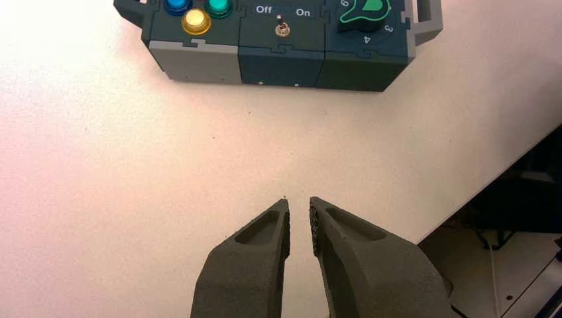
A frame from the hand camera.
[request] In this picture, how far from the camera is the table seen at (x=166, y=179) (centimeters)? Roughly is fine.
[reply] Close to 38 cm.
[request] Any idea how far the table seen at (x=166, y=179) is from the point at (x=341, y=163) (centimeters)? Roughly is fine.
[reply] Estimated: 24 cm.
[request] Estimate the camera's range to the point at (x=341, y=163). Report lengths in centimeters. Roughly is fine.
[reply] 40 cm from the camera.
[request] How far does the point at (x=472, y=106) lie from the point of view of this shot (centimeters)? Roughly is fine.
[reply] Its depth is about 42 cm.
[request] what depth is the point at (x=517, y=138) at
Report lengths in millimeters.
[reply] Somewhere near 420 mm.
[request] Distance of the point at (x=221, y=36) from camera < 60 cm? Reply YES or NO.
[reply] YES.
